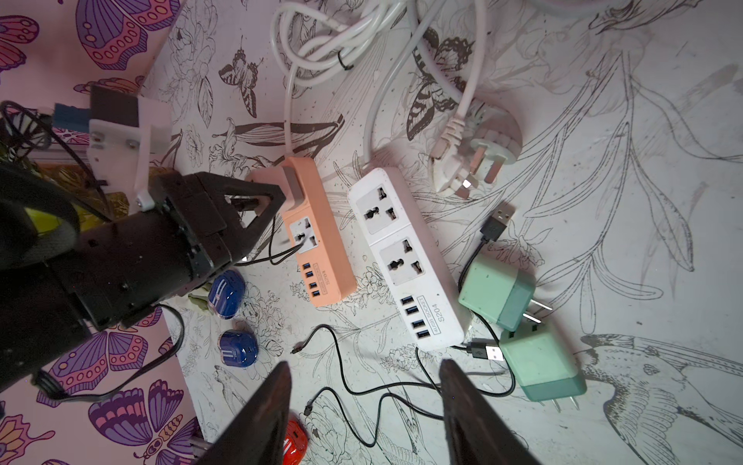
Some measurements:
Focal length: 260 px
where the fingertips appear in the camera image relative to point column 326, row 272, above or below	below
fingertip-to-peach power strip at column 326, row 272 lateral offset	4.4 centimeters to the left
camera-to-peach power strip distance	28.7 centimeters
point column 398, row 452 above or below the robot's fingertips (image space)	below
